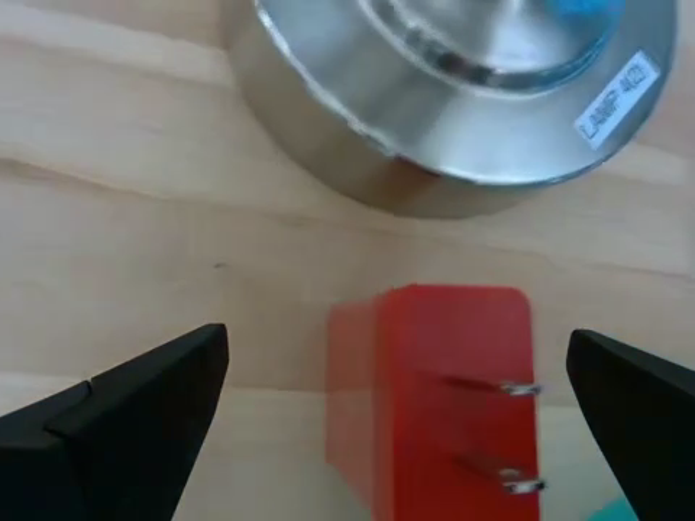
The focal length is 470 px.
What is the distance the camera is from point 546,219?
15.5cm

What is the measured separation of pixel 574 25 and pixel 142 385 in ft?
0.40

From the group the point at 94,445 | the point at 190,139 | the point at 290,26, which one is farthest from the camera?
the point at 190,139

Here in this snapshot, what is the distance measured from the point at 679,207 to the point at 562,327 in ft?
0.23

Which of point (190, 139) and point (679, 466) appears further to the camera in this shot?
point (190, 139)

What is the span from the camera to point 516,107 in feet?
0.38

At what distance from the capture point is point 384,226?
14.0 cm

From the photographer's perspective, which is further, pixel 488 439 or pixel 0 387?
pixel 0 387

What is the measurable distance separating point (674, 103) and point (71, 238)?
20.9cm

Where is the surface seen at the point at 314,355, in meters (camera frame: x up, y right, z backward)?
(-0.026, -0.009, -0.130)

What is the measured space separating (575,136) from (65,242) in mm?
133

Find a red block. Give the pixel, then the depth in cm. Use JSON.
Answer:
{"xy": [442, 384], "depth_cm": 7.9}

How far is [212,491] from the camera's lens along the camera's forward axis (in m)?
0.12

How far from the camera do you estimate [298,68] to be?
0.11m

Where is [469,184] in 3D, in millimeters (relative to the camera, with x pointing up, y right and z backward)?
(19, 30, -115)

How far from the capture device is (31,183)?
4.66 inches

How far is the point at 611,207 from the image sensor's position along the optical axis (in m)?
0.16

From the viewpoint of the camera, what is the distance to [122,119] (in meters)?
0.13
